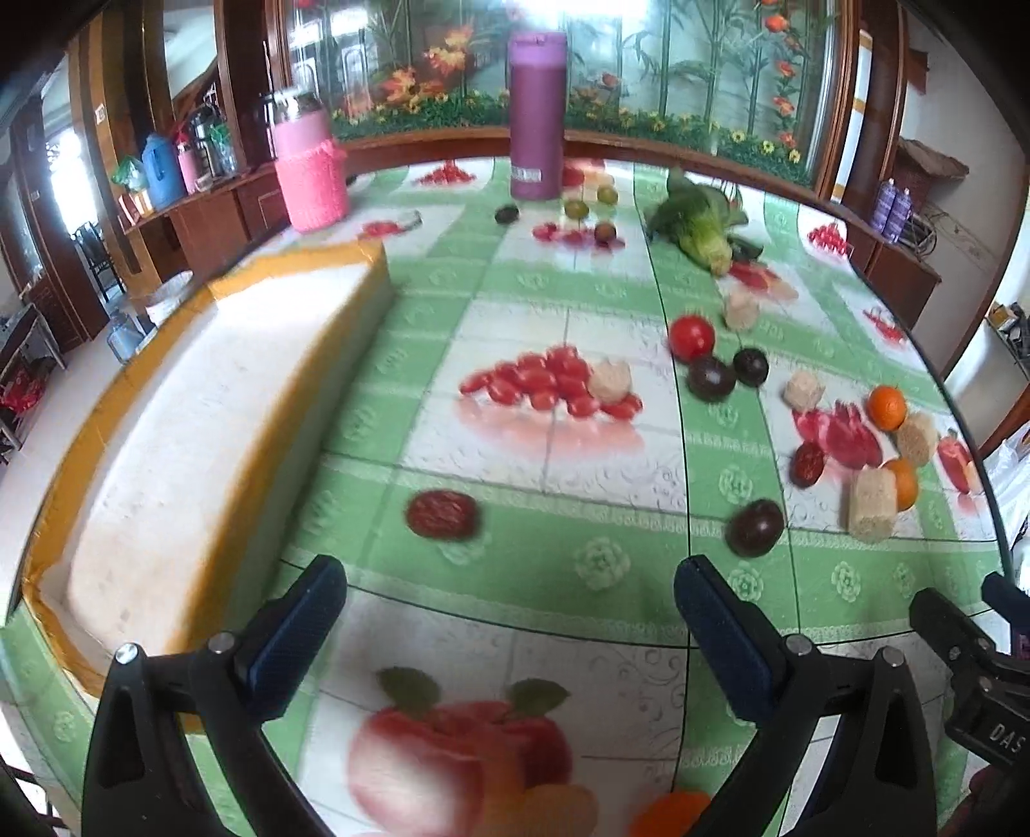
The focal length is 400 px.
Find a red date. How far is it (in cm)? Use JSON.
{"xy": [443, 514], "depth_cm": 14.9}
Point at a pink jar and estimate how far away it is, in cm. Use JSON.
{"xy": [311, 169], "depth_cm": 31.4}
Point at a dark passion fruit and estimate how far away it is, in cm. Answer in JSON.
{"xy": [755, 528], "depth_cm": 13.8}
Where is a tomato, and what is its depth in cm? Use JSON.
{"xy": [691, 337], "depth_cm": 20.3}
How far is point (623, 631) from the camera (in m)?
0.133
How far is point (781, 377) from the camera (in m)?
0.220
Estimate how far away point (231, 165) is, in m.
0.939
